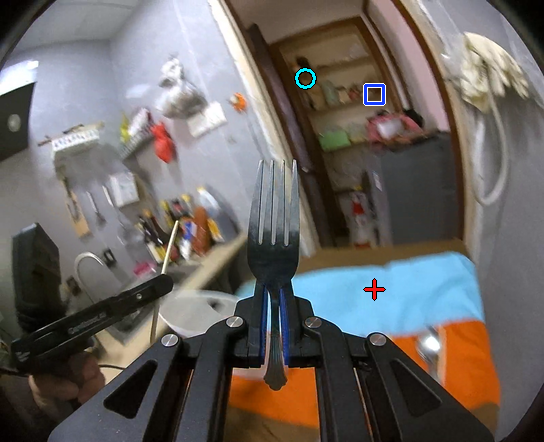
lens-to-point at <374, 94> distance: 55.4 inches
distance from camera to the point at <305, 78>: 61.1 inches
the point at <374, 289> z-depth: 12.8 inches
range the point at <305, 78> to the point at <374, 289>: 75.8 inches
